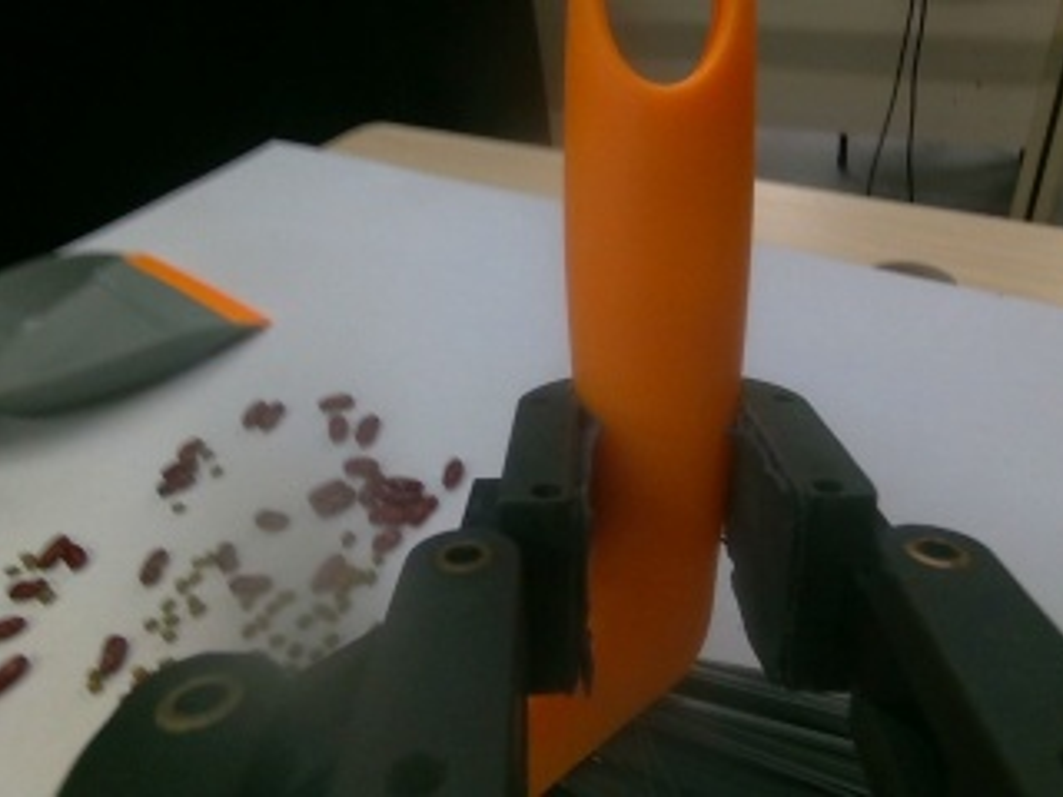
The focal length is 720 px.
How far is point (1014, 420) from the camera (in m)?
0.262
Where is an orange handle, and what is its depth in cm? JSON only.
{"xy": [656, 137], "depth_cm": 8.0}
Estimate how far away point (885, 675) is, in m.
0.067
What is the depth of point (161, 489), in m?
0.311
